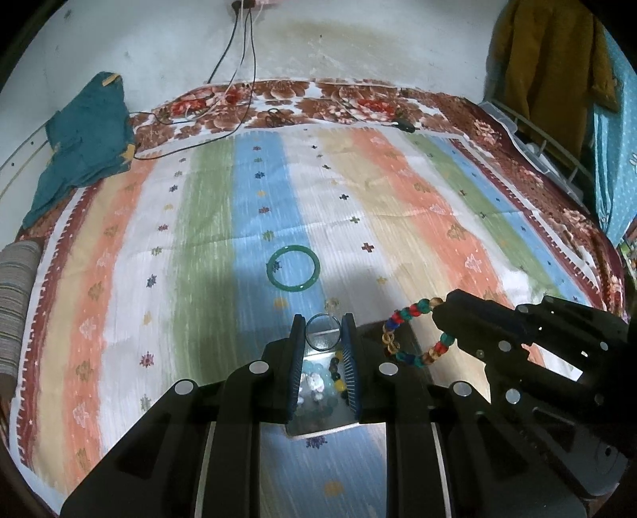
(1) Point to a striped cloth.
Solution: x=397, y=199
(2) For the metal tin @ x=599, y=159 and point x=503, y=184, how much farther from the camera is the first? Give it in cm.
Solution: Can't see any metal tin.
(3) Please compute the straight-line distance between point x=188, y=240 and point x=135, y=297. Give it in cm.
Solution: 12.6 cm.
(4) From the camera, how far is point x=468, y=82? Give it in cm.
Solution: 80.6 cm.
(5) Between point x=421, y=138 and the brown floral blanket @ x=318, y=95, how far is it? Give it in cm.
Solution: 38.7 cm.
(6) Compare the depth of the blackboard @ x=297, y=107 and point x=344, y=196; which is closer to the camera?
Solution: Blackboard not visible.
